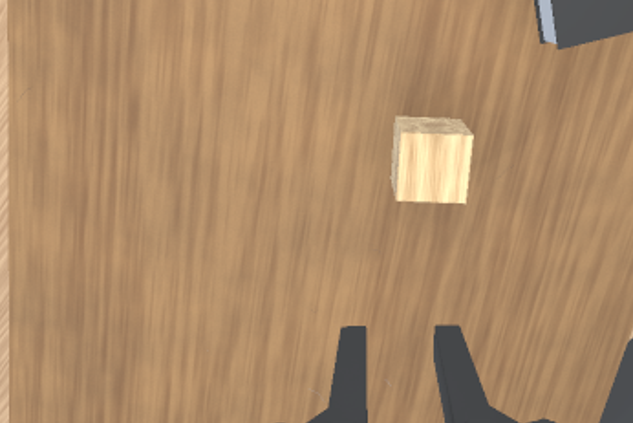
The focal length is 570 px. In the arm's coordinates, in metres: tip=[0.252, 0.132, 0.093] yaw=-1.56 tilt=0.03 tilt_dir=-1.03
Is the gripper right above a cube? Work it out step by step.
Cube: pixel (430, 160)
Going straight down, the gripper lands at: (376, 182)
Offset right in the image ≈ 0.024 m
Offset up in the image ≈ 0.023 m
Image right, in the arm's axes = (cos(yaw), sin(yaw)) = (cos(-1.56), sin(-1.56)) = (0.011, -1.000)
Image up, in the arm's axes = (-sin(yaw), cos(yaw)) = (1.000, 0.011)
Move = offset right × image right + offset up × image up = 0.024 × (0.011, -1.000) + 0.023 × (1.000, 0.011) = (0.023, -0.024) m
Goal = tip + move = (0.252, 0.132) + (0.023, -0.024) = (0.275, 0.108) m
Length of the move = √(0.023² + (-0.024)²) = 0.033 m
Lined up (within 0.02 m)? 0.033 ≥ 0.02, so no
